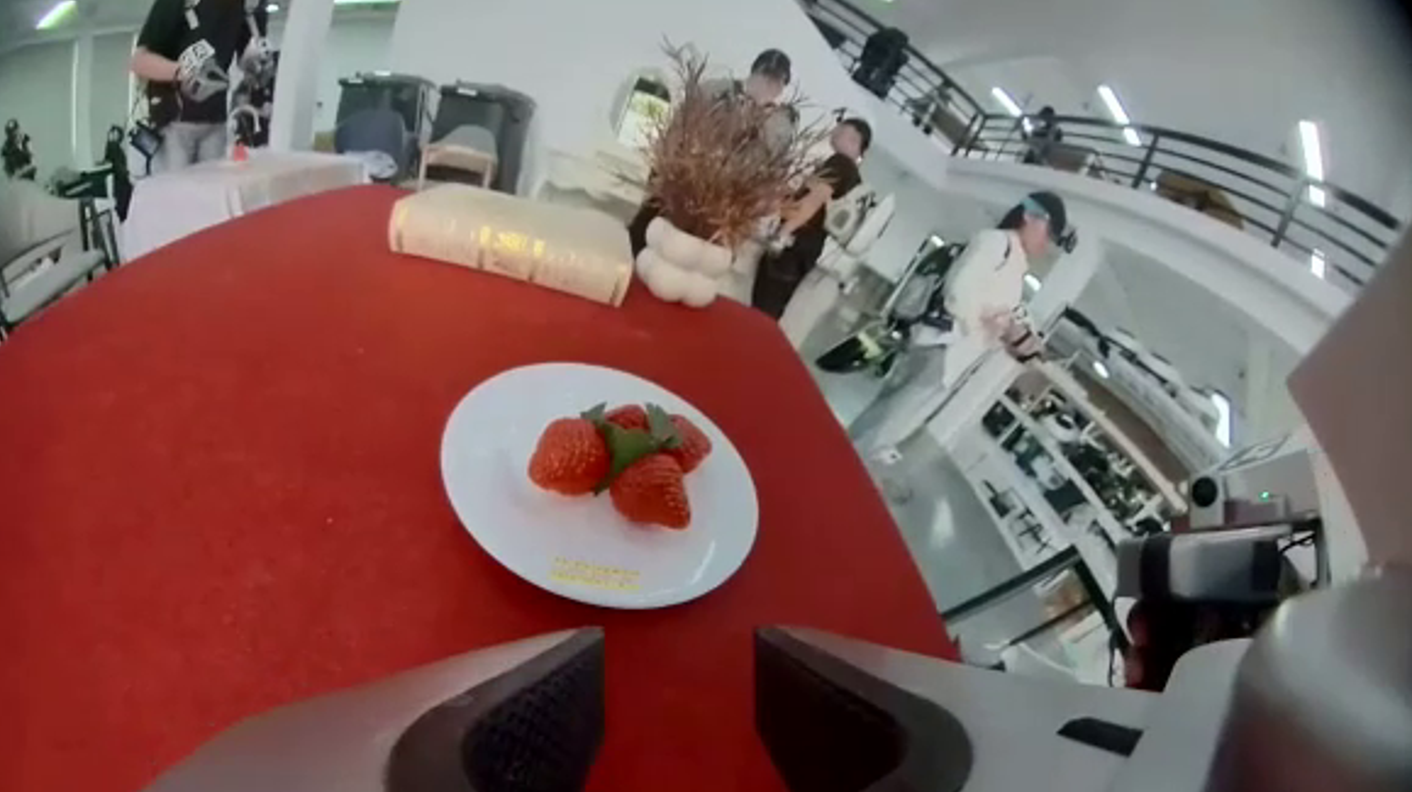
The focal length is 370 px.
the strawberry at (649, 491)_width (centimeters): 3.0
straight-line distance the strawberry at (649, 491) to the white plate at (569, 547) (centimeters): 3.7
